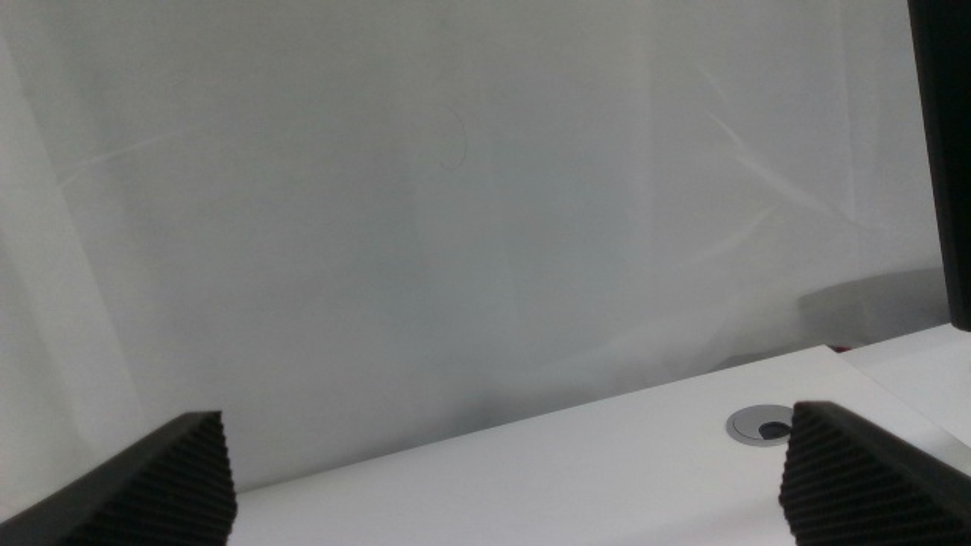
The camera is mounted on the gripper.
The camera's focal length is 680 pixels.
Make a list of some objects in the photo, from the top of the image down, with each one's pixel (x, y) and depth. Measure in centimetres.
black monitor: [941, 29]; 36.9 cm
white fabric curtain: [343, 231]; 57.1 cm

